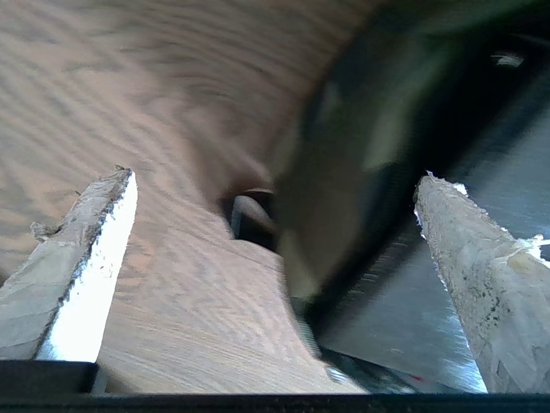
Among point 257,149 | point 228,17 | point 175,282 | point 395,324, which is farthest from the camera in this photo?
point 175,282

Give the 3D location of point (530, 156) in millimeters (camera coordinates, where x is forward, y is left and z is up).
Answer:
(146, -96, 19)

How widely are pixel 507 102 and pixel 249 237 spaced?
9.05 inches

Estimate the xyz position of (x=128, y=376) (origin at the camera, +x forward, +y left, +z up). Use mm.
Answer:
(493, 203, -235)

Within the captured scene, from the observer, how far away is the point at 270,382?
50.1 centimetres

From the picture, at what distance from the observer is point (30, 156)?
29.7 cm

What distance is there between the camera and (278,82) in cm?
26.8

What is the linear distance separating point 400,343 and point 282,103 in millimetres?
178

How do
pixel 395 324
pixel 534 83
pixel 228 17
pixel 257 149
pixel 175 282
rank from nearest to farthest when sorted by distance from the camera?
pixel 534 83 → pixel 395 324 → pixel 228 17 → pixel 257 149 → pixel 175 282

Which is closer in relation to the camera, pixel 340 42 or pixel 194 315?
pixel 340 42

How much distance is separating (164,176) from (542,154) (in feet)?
0.839

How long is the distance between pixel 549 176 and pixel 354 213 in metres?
0.074

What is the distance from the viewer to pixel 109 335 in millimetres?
439

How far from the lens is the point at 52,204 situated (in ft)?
1.071

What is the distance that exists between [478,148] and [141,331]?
412mm

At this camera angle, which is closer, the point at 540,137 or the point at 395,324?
the point at 540,137

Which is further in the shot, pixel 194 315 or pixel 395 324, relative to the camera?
pixel 194 315

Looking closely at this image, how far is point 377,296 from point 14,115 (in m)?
0.297

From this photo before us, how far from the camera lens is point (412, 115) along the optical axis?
154mm

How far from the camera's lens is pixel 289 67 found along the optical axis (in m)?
0.262

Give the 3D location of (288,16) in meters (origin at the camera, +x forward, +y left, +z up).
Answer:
(0.243, -0.008, 0.125)

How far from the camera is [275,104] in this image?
0.907ft

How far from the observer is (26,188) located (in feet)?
1.036
